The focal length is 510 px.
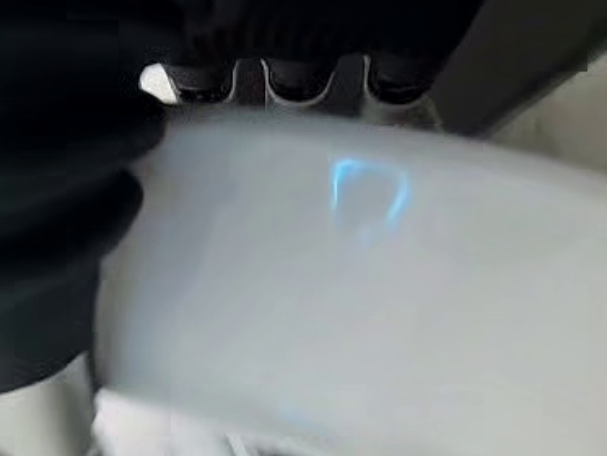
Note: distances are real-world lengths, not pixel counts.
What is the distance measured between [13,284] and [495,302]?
0.070 m

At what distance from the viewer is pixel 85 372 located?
0.085 m

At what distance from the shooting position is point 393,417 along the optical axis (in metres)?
0.090

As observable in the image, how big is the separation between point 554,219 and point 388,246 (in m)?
0.024

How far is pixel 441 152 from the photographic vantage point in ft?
0.267

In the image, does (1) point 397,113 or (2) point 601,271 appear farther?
(1) point 397,113

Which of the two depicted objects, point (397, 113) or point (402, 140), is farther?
point (397, 113)

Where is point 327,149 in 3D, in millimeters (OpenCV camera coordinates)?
(4, -12, 83)

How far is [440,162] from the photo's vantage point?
0.081m

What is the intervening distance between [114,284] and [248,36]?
0.047m

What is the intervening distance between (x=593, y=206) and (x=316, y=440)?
0.196ft

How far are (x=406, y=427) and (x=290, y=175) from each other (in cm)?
4.9

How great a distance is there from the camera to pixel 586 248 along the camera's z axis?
8.2 centimetres

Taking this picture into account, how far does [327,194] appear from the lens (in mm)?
83

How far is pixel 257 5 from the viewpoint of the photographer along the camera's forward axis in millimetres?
75

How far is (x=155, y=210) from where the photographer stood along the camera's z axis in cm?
8.7

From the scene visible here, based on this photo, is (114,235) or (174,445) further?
(174,445)

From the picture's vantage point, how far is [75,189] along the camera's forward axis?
60 millimetres

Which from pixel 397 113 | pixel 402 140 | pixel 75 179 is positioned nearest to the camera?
pixel 75 179

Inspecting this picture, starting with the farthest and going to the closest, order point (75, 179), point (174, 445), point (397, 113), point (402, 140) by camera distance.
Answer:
1. point (174, 445)
2. point (397, 113)
3. point (402, 140)
4. point (75, 179)

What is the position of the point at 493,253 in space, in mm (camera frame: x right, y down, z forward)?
(29, 4, 83)

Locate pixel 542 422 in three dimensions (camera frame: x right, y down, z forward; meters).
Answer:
(0.040, 0.033, 0.088)

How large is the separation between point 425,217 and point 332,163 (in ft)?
0.055
